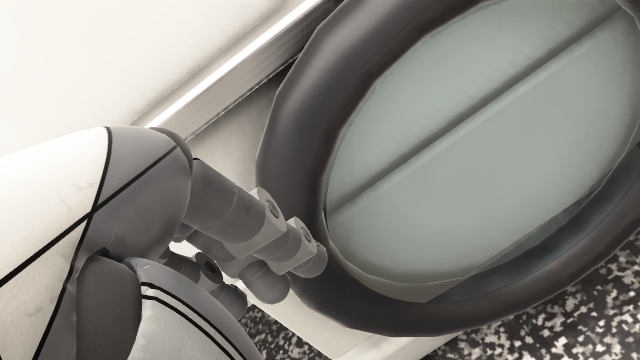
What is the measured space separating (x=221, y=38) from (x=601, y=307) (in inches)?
13.38

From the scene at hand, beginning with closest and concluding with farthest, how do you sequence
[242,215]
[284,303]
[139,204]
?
1. [139,204]
2. [242,215]
3. [284,303]

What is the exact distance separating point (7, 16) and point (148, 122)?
0.234 ft

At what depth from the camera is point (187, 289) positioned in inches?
3.57

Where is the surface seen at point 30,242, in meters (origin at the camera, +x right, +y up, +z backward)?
(-0.037, -0.008, -0.074)

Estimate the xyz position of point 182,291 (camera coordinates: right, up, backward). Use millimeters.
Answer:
(-21, -17, -89)

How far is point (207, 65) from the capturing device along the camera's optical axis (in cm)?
27.4

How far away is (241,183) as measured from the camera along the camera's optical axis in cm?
32.4

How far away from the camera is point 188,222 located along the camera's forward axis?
0.514 feet

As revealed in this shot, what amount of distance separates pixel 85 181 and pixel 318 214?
0.207 metres

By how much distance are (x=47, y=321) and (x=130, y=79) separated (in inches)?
8.53

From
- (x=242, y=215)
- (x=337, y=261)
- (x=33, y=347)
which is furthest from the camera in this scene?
(x=337, y=261)

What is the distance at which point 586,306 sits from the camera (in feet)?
1.428

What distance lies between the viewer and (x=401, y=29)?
0.786ft

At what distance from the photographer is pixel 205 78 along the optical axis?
10.55 inches

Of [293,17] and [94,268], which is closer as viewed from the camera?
[94,268]

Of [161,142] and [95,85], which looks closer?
[161,142]

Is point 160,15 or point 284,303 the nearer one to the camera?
point 160,15

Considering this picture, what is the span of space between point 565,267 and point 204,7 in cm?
28.4

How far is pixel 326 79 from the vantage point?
24.7 centimetres

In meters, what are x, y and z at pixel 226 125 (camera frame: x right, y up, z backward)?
(-0.048, 0.028, -0.299)

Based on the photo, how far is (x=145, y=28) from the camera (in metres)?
0.258
